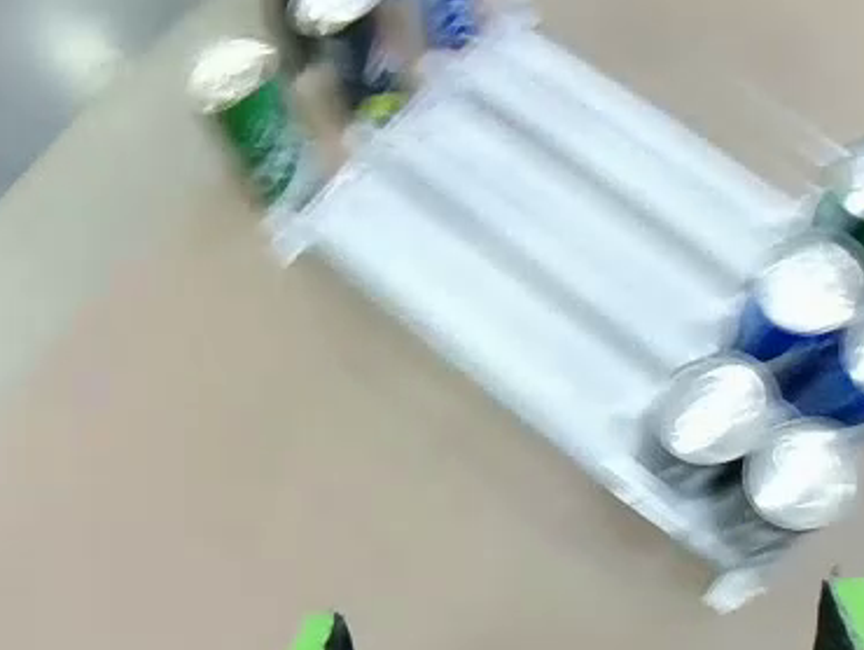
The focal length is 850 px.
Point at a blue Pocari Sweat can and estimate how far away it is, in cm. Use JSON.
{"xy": [813, 284], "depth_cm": 38.3}
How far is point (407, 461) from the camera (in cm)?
51.0
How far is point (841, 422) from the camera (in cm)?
40.2
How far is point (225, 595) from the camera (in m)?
0.49
